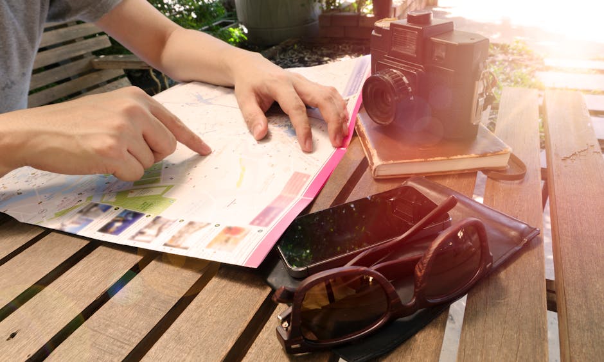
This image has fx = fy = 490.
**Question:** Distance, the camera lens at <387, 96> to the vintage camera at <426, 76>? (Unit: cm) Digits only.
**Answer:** 4.1

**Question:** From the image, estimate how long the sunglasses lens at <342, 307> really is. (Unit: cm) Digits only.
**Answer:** 5.0

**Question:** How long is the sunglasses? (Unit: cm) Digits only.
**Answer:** 13.0

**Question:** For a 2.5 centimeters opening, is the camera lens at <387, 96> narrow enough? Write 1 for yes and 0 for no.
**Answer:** 0

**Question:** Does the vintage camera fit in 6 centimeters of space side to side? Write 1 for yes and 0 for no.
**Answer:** 0

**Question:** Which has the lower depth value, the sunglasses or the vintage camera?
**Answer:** sunglasses

